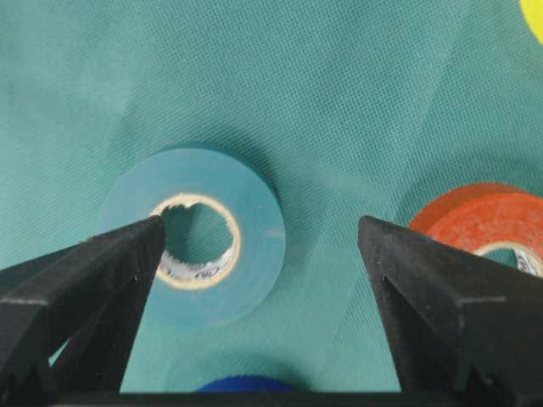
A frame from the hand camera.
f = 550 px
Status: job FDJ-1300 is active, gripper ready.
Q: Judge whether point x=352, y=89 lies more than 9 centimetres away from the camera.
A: yep
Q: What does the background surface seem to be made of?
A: It seems to be made of woven fabric.
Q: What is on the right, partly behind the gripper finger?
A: A roll of orange-red tape.
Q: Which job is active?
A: The active job is FDJ-1300.
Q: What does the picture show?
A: A gripper's two dark fingers are over a teal cloth with a blue roll of tape, an orange-red roll, and parts of a dark blue and a yellow object at the edges.
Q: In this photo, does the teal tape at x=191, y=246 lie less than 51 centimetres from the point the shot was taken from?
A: yep
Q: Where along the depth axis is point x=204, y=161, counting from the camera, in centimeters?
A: roughly 19.9 centimetres
